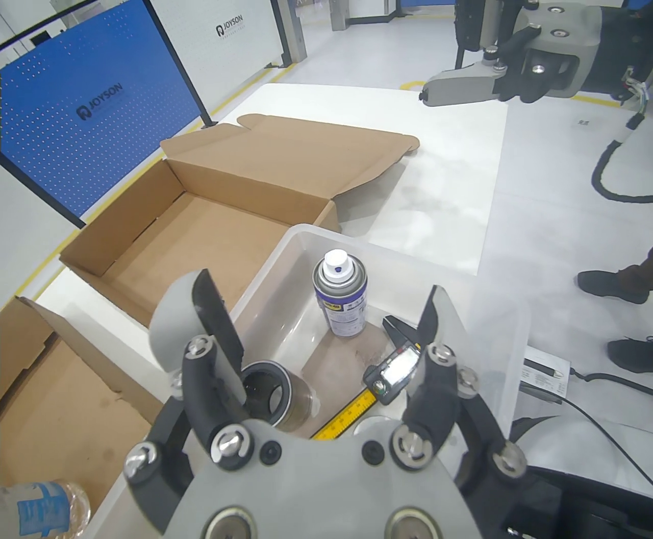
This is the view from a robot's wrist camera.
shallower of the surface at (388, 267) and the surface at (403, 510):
The surface at (403, 510)
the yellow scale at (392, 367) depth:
22.7 centimetres
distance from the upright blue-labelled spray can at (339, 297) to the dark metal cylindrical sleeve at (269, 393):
10.1 centimetres
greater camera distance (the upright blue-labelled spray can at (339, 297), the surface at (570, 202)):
The surface at (570, 202)
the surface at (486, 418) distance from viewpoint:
7.5 centimetres
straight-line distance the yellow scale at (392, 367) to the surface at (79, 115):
251.5 centimetres
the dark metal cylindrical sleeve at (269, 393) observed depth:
20.1 centimetres
